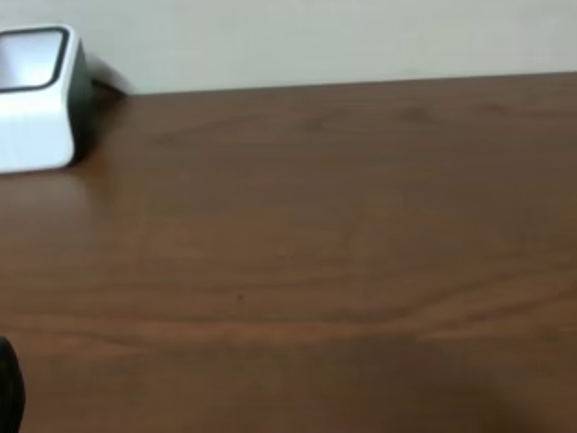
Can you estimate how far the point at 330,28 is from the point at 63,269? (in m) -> 0.320 m
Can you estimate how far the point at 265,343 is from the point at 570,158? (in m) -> 0.276 m
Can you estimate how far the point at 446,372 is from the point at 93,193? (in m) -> 0.290 m
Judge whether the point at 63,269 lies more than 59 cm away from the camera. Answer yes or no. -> no
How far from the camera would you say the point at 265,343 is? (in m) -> 0.319 m
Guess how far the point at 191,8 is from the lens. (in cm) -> 54.6 cm
